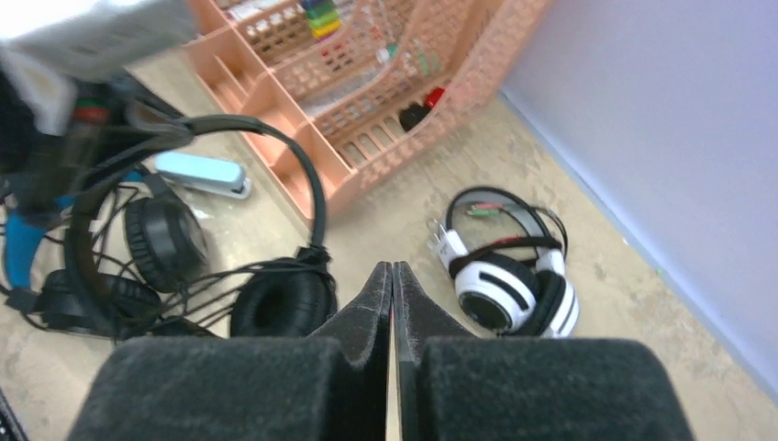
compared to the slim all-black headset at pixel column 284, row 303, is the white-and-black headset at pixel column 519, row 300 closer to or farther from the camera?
Farther.
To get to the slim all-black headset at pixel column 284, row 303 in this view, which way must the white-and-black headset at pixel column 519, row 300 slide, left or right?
Left.
